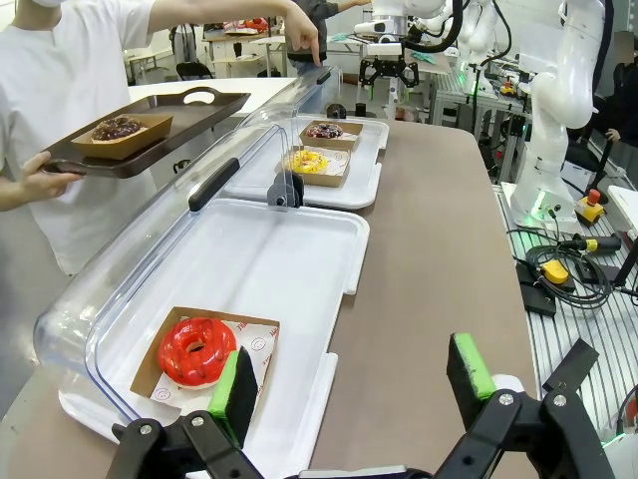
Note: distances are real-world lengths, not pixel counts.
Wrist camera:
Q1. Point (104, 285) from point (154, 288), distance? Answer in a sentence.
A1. Measured in 3D, the distance from point (104, 285) to point (154, 288) is 24.1 centimetres.

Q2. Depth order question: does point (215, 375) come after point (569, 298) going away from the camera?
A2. No.

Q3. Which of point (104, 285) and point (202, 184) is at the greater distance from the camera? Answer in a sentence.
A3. Of point (104, 285) and point (202, 184), the more remote from the camera is point (202, 184).

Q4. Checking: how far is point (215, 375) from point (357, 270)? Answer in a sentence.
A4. The estimated distance from point (357, 270) to point (215, 375) is 23.8 centimetres.

